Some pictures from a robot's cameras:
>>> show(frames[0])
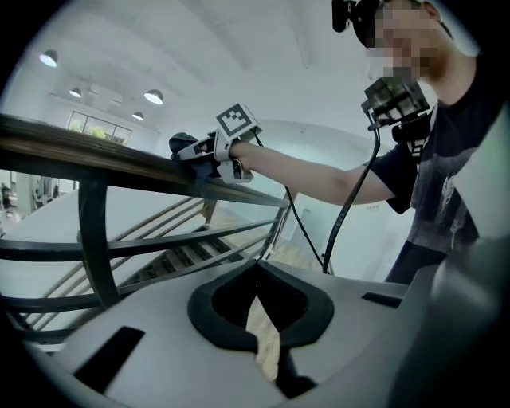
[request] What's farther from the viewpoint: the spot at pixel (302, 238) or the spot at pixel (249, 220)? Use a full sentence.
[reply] Checking the spot at pixel (302, 238) against the spot at pixel (249, 220), the farther from the camera turns out to be the spot at pixel (249, 220).
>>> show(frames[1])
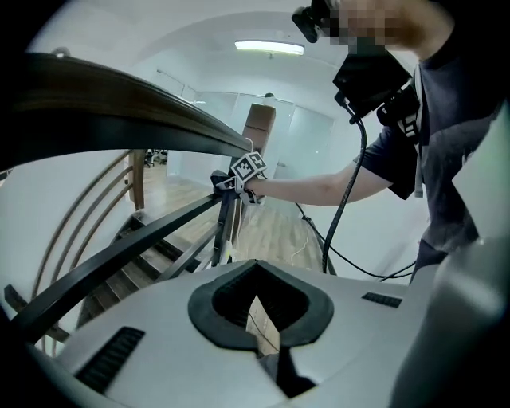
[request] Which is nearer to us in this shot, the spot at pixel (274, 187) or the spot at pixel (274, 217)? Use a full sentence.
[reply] Of the spot at pixel (274, 187) and the spot at pixel (274, 217), the shallower in depth is the spot at pixel (274, 187).
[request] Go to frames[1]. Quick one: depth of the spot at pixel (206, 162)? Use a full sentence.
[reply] Seen from the camera, the spot at pixel (206, 162) lies at a depth of 2.70m.
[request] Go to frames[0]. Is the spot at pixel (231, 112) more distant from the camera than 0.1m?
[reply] Yes.
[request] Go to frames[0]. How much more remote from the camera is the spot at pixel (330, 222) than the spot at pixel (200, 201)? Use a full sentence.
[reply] Along the viewing axis, the spot at pixel (330, 222) lies beyond the spot at pixel (200, 201) by 0.75m.
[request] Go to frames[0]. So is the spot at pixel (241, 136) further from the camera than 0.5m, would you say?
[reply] No.
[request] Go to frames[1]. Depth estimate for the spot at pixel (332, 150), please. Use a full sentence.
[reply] The spot at pixel (332, 150) lies at roughly 2.05m from the camera.
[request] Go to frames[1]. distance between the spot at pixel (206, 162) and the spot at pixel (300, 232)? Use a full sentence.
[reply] Going straight from the spot at pixel (206, 162) to the spot at pixel (300, 232) covers 2.58m.
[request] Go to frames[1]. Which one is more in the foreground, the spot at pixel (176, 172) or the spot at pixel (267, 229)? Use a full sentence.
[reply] Looking at the spot at pixel (176, 172) and the spot at pixel (267, 229), what sits nearer the lens is the spot at pixel (267, 229).
